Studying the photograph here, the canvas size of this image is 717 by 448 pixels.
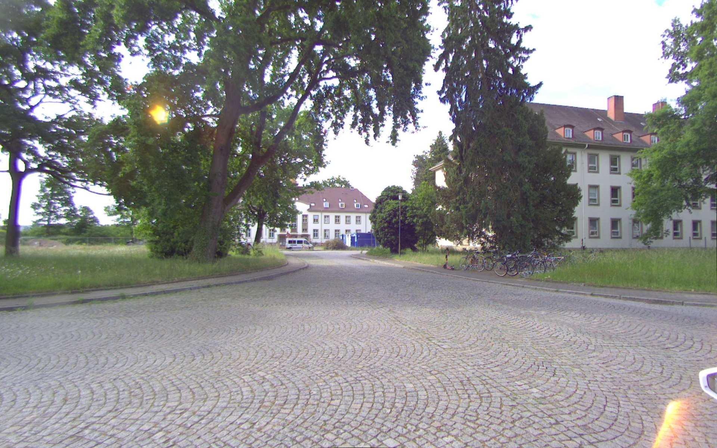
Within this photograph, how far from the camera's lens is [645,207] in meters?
31.4

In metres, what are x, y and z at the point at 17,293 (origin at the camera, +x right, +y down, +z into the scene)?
(-9.25, 1.72, 9.89)

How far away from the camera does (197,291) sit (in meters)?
11.5

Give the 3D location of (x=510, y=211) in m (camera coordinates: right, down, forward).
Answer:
(10.07, -0.98, 24.77)

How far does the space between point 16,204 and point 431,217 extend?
28292 millimetres

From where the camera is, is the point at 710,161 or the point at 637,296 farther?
the point at 710,161

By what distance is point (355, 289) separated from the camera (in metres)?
11.3

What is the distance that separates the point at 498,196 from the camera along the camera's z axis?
970 inches

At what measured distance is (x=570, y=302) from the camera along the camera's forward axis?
336 inches

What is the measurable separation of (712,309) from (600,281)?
4.87 m

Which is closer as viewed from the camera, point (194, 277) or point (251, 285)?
point (251, 285)

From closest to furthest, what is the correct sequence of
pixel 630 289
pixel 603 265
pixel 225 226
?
1. pixel 630 289
2. pixel 603 265
3. pixel 225 226

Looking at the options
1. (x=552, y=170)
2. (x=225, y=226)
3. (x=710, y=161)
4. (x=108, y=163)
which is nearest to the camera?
(x=108, y=163)

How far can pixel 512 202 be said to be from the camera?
25.1m

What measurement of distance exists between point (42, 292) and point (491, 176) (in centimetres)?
2331

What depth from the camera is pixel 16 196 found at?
21801mm

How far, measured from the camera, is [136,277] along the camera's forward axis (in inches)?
501

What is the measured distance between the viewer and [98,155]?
14.8 meters

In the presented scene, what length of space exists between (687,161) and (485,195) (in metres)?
14.9

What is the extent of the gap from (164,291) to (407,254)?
21101 mm

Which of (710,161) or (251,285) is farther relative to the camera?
(710,161)

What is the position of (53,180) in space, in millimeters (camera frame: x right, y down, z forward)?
(-22412, -3218, 26753)

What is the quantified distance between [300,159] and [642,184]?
32.4 metres
